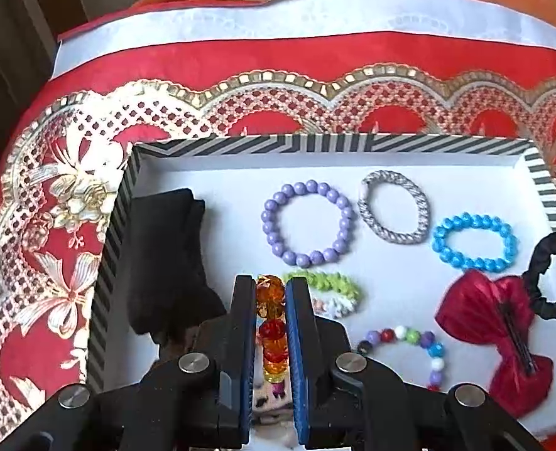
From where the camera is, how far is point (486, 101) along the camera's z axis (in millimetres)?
315

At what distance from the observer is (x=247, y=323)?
9.8 centimetres

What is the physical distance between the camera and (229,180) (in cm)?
29.6

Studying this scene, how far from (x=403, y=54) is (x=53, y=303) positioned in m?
0.358

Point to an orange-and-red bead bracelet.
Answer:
(271, 328)

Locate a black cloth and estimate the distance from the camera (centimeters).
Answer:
(163, 265), 21.8 centimeters

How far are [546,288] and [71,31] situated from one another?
511 mm

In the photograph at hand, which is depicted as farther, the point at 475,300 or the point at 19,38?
the point at 19,38

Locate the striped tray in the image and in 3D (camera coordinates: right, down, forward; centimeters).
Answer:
(546, 189), at (21.6, -2.5, 25.7)

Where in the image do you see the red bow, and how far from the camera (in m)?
(493, 340), 0.222 m

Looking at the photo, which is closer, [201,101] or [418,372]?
[418,372]

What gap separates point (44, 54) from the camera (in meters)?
0.533

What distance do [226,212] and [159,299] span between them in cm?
9.8

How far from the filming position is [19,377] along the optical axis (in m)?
0.221

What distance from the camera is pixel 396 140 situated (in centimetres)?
27.8

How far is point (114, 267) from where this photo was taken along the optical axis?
240 mm

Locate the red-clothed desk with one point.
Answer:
[399,83]

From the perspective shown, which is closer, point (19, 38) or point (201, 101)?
point (201, 101)

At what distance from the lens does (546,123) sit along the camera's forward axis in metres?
0.319

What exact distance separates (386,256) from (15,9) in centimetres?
62.1

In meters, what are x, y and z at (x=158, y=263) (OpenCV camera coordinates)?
(-0.069, 0.023, 0.218)

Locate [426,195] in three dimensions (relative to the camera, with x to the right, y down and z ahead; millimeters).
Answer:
(117, -22, 289)
